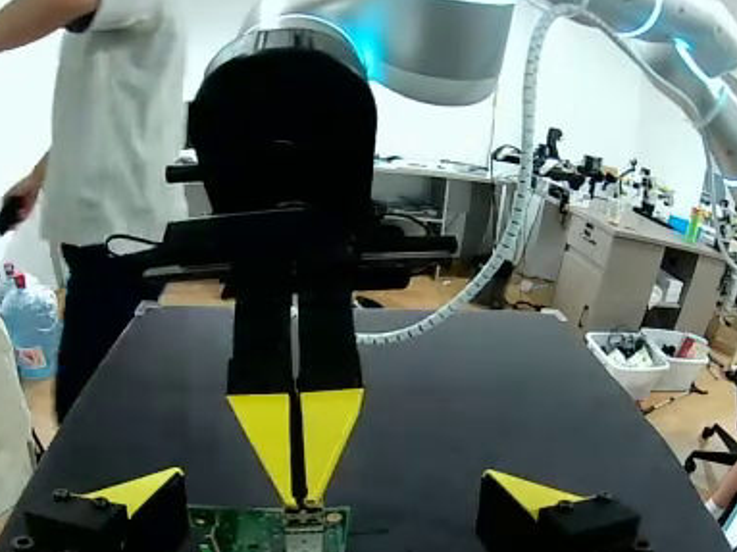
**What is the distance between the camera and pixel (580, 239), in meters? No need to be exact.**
1.83 m

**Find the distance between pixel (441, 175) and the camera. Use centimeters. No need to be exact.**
239 cm

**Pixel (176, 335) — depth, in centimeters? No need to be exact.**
50 cm

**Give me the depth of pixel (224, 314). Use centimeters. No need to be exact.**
57 cm

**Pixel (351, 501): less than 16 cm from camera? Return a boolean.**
false

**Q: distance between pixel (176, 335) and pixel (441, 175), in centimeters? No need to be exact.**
213 cm

